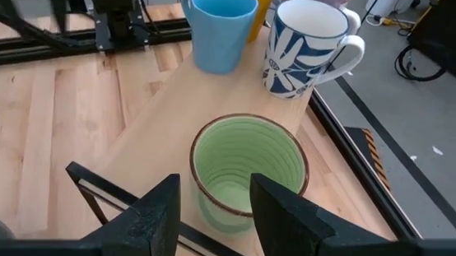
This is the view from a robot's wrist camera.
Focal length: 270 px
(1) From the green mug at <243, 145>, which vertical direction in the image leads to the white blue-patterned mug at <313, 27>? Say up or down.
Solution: up
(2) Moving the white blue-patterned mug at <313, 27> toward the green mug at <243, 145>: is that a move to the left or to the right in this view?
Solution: left
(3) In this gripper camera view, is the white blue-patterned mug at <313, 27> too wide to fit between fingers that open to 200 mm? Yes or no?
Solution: no
